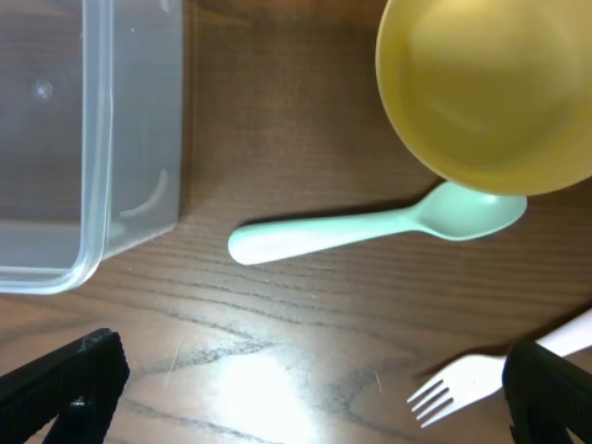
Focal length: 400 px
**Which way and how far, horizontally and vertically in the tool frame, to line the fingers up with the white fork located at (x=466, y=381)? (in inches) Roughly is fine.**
3 in right; 4 in down.

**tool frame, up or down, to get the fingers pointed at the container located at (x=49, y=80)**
Up.

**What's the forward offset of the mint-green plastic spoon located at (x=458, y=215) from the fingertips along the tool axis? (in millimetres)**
123 mm.

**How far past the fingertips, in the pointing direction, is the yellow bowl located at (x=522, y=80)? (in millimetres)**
149 mm.

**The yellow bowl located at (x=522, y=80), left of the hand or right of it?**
Right.

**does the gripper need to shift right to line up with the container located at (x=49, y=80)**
No.

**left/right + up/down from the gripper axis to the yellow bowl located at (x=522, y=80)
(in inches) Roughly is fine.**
4 in right; 2 in up.

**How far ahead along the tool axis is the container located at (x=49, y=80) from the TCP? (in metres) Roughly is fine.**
0.17 m.

